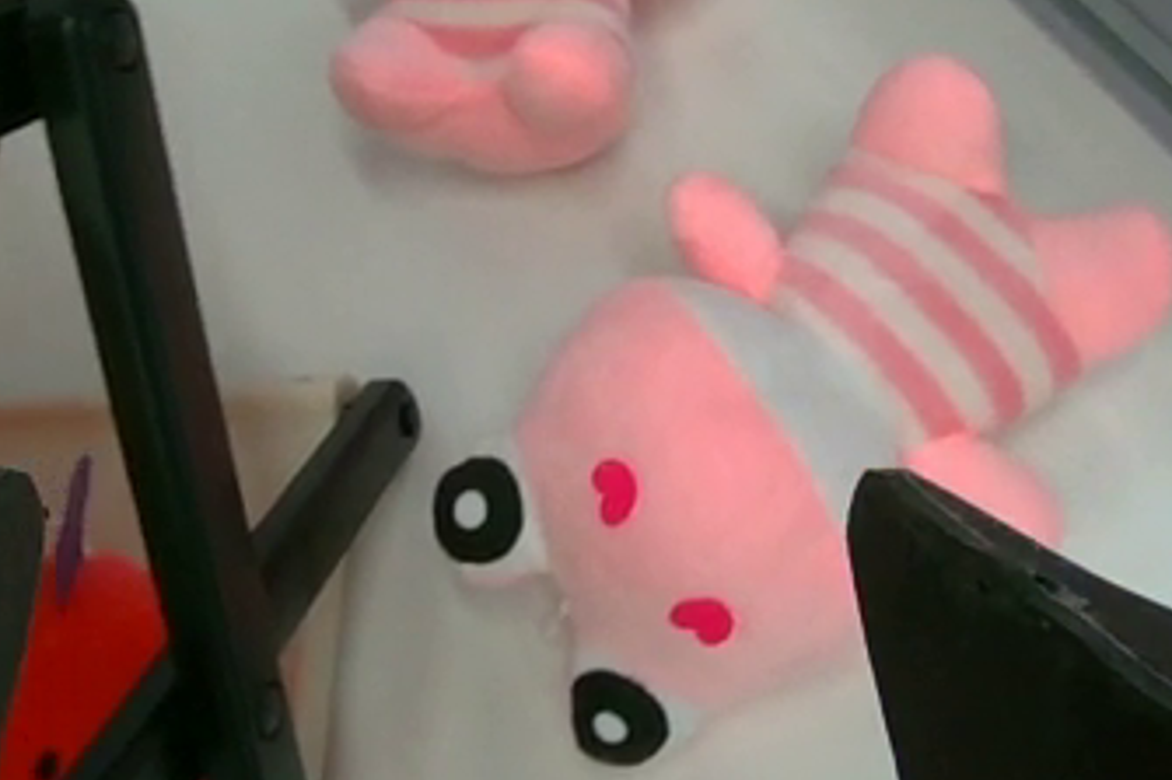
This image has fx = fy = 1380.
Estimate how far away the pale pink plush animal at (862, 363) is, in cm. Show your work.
True size ~ 19.9 cm
Endpoints: (471, 575), (1148, 210)
Size in pixels = sqrt((1148 - 471)**2 + (575 - 210)**2) = 769 px
Distance from the camera = focal length * true size / size in pixels = 1380 * 19.9 / 769 = 35.7 cm
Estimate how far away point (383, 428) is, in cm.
42.4
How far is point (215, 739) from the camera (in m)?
0.29
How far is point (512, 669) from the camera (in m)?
0.41
